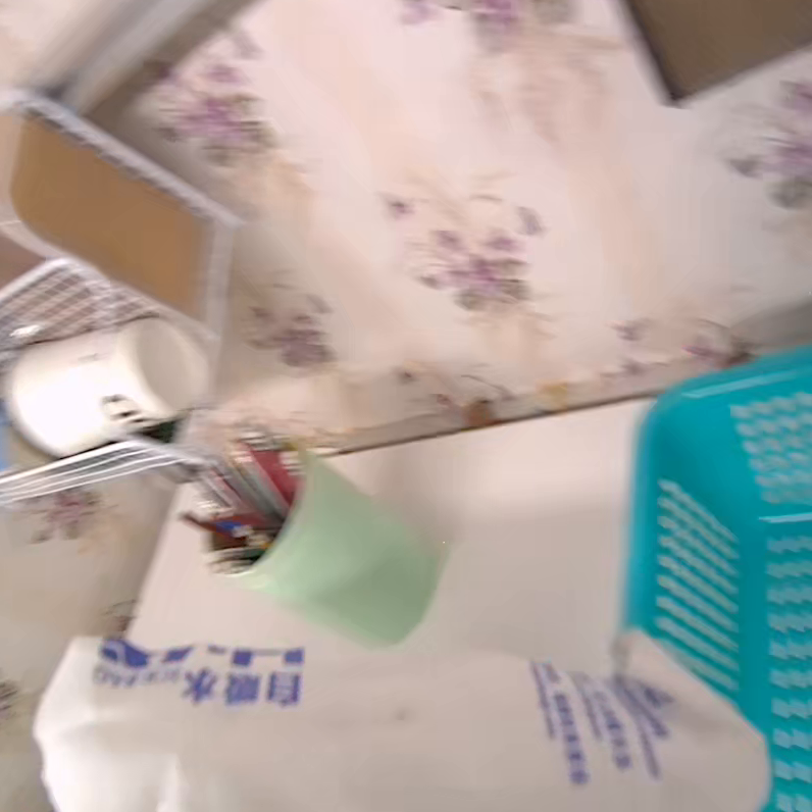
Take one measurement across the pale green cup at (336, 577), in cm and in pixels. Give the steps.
Actual size ≈ 9.4 cm
Edge pixels: (313, 620), (379, 504)
Size in the image = √((379 - 313)² + (620 - 504)²) = 133 px
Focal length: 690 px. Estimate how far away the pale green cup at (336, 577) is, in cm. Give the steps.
Depth = focal length × actual size / size in the image = 690 × 9.4 / 133 = 48.8 cm
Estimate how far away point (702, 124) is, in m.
0.40
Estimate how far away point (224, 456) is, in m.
0.52
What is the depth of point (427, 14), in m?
0.38
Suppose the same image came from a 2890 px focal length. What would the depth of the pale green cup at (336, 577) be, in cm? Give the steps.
Depth = focal length × actual size / size in the image = 2890 × 9.4 / 133 = 204.3 cm
